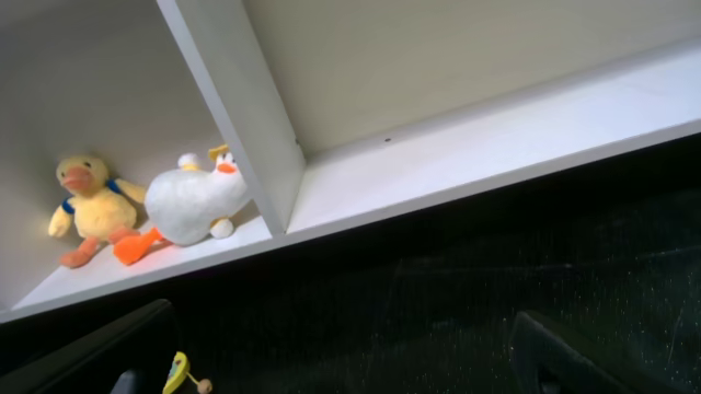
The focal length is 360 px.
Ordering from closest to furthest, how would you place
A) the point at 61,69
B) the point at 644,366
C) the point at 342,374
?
1. the point at 644,366
2. the point at 342,374
3. the point at 61,69

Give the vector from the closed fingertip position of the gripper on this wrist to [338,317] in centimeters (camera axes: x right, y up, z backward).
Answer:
(-1.1, -7.4, -21.6)

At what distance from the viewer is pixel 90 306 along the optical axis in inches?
18.72

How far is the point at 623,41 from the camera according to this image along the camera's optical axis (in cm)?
40.4

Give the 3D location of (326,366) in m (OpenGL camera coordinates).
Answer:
(-0.019, -0.129, -0.277)

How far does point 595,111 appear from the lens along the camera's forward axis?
317 mm

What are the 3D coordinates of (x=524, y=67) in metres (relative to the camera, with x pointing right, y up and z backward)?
(0.202, 0.156, -0.414)

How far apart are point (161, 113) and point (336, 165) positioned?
0.222 meters

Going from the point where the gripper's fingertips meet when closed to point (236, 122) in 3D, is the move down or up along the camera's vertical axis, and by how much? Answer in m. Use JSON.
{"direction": "up", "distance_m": 0.089}

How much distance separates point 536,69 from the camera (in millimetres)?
415

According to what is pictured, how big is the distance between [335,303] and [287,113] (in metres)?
0.227

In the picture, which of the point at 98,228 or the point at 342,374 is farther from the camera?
the point at 98,228

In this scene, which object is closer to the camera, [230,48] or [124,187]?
[230,48]

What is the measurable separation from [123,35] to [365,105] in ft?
0.894

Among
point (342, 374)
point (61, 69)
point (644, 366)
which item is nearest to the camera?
point (644, 366)

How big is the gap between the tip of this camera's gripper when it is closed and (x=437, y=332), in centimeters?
19.7

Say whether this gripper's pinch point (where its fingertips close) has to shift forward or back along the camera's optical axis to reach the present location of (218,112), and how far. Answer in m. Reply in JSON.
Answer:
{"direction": "forward", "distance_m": 0.163}

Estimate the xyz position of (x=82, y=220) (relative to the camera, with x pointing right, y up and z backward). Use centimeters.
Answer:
(-30.9, -2.3, -40.9)

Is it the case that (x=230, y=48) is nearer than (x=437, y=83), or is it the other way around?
(x=230, y=48)

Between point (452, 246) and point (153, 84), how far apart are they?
378 mm

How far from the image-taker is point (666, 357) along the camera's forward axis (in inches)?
8.17

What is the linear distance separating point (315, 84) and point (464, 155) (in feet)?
0.629

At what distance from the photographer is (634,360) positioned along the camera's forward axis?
21.2cm

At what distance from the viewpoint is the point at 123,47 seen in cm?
38.4

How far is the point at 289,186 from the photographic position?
1.161 feet

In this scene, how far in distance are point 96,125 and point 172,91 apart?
100 millimetres

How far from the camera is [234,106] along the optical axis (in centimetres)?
27.7
